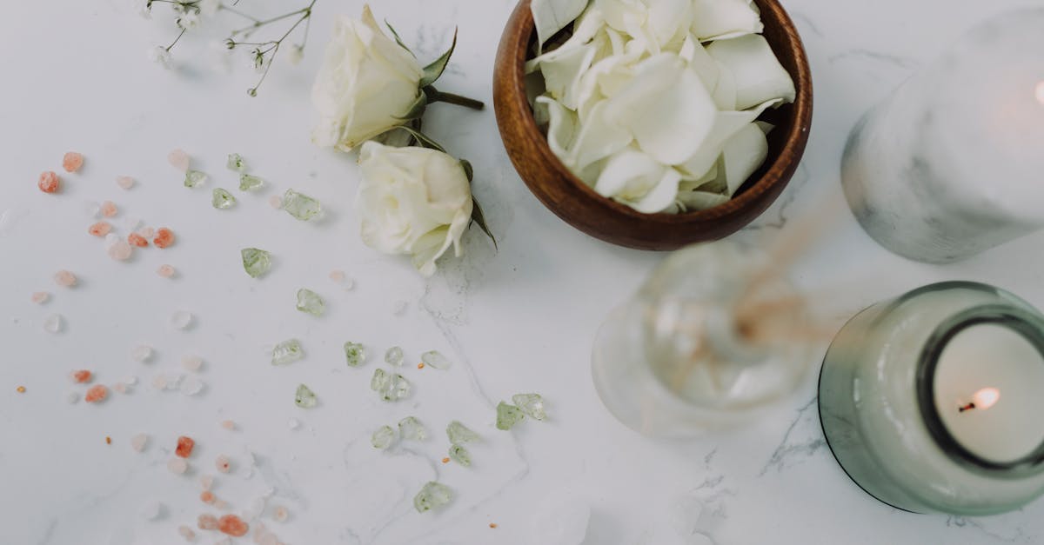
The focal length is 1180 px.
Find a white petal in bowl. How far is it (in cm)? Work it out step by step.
Location: (664, 109)
Endpoints: (639, 63), (690, 156)
Apparent size = √((690 - 639)² + (156 - 63)²) = 106 px
True size ≈ 3.4 cm
Depth = focal length × true size / apparent size = 1180 × 3.4 / 106 = 37.8 cm
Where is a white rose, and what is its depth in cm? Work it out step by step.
Location: (362, 83)
Endpoints: (344, 149), (369, 6)
Apparent size = √((369 - 344)² + (149 - 6)²) = 145 px
True size ≈ 5.1 cm
Depth = focal length × true size / apparent size = 1180 × 5.1 / 145 = 41.5 cm
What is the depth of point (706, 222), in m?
0.39
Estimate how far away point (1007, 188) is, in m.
0.38
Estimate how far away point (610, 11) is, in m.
0.40
